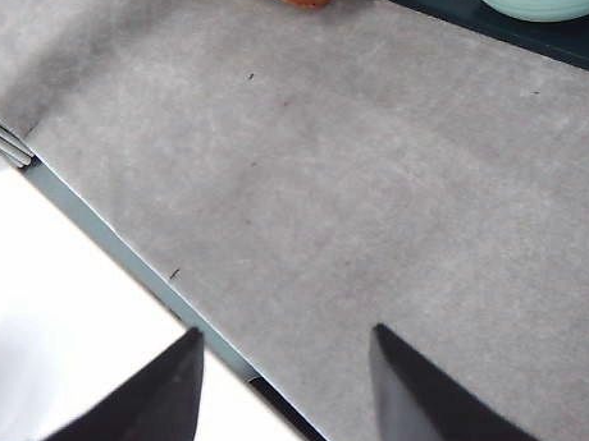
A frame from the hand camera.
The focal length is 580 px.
Give me the depth of point (113, 286). Answer in a sentence.
It's about 39.6 cm away.
Give me the depth of point (529, 398). Answer in a sentence.
It's about 27.5 cm away.
Give me the depth of point (461, 261). Answer in a sentence.
It's about 31.2 cm away.
Give me the depth of point (18, 192). Answer in a sentence.
It's about 47.1 cm away.
Give me the depth of point (265, 440). Answer in a sentence.
It's about 31.4 cm away.
Give me the depth of point (551, 197). Answer in a sentence.
It's about 30.9 cm away.
